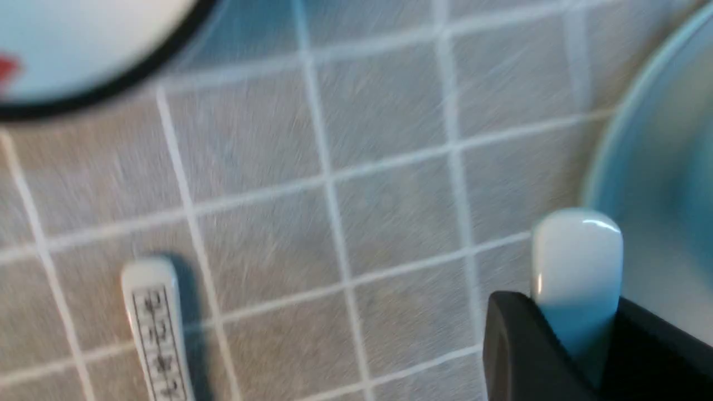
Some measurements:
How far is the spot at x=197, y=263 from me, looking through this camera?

Estimated at 6.6 in.

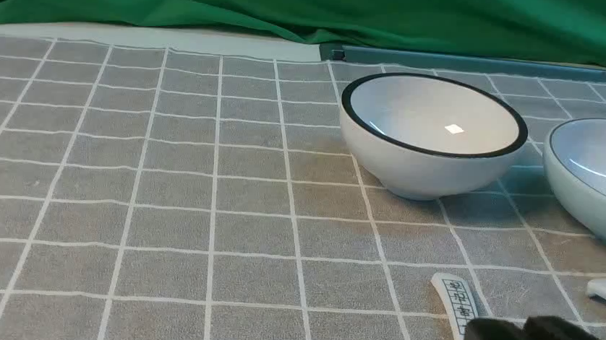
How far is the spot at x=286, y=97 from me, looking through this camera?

Estimated at 21.5 in.

